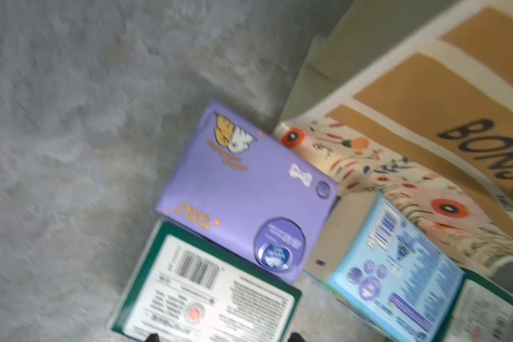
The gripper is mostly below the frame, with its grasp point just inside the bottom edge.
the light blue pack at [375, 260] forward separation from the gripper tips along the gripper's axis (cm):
11.3
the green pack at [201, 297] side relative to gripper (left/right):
left
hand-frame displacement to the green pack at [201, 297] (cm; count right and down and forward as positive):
-1.8, 6.0, 7.7
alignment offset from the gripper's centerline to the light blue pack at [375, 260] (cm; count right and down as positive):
14.2, 5.5
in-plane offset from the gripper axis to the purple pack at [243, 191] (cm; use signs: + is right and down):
1.7, -0.9
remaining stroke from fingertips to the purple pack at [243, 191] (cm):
11.8
